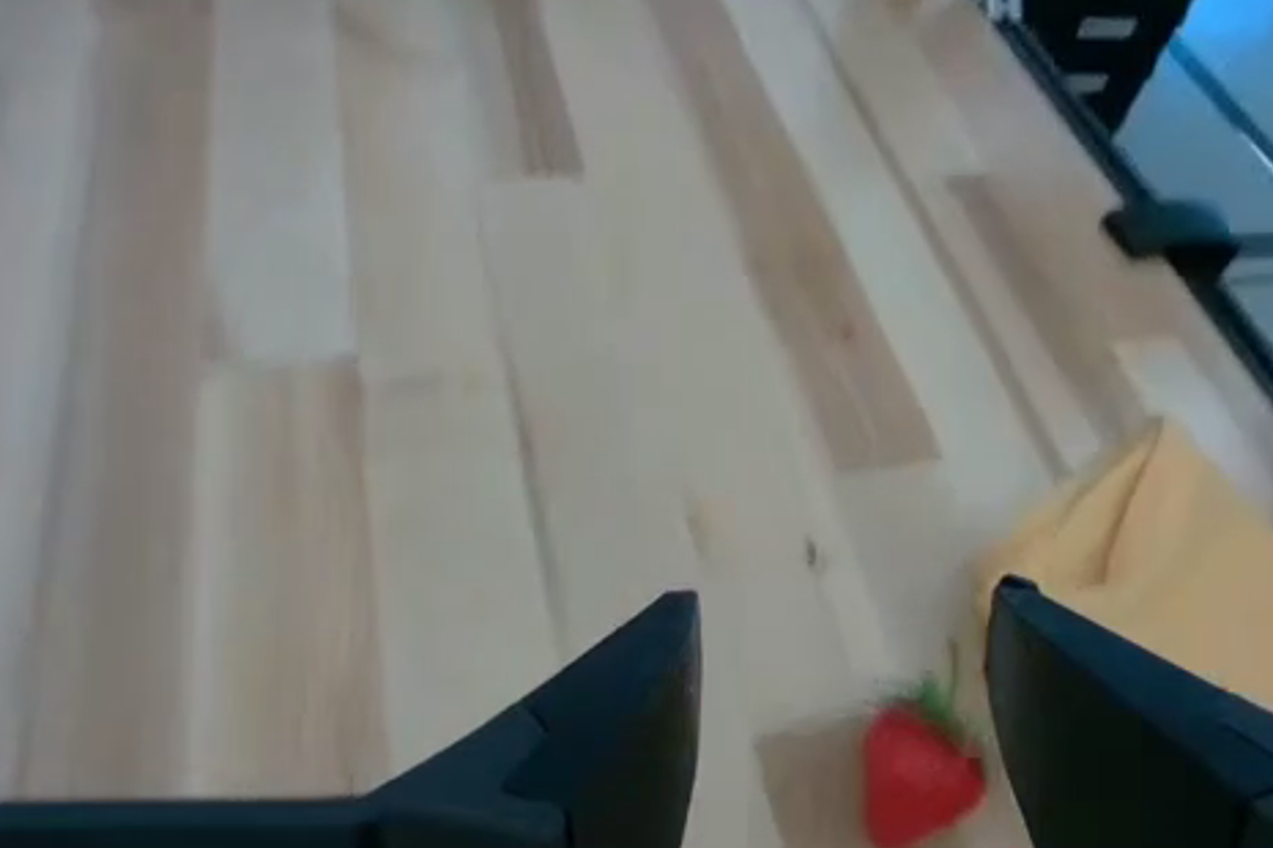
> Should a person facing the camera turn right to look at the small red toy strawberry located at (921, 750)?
no
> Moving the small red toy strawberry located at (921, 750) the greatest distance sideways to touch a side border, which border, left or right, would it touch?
left
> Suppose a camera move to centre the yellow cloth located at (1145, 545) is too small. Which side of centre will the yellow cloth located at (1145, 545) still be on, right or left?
right
